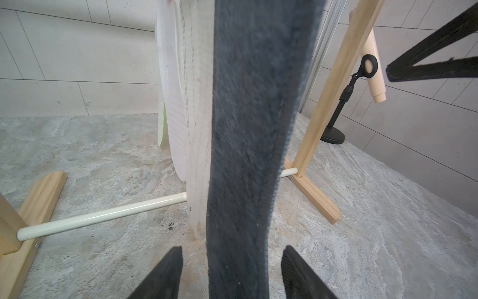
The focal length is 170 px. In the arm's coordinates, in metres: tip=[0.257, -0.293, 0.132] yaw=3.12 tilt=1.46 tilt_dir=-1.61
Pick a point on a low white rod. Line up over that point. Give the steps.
Low white rod: pixel (50, 227)
Where the gripper would land: below the picture
Offset right in the picture ~ -0.194 m
Offset up in the picture ~ 0.066 m
Picture right, in the arm's axes = (cos(yaw), sin(yaw)) = (cos(3.12), sin(3.12)) = (-1.000, 0.022)
Picture up, in the arm's axes = (-sin(yaw), cos(yaw)) = (-0.022, -1.000)
Move = offset right * picture right + offset up * picture up = -0.194 * (-1.000, 0.022) + 0.066 * (-0.022, -1.000) = (0.193, -0.070) m
New position = tip + move = (0.257, -0.293) + (0.193, -0.070) = (0.450, -0.363) m
Distance to move = sqrt(0.193**2 + (-0.070)**2) = 0.205 m
Lined up before moving (within 0.02 m)? 0.205 >= 0.02, so no
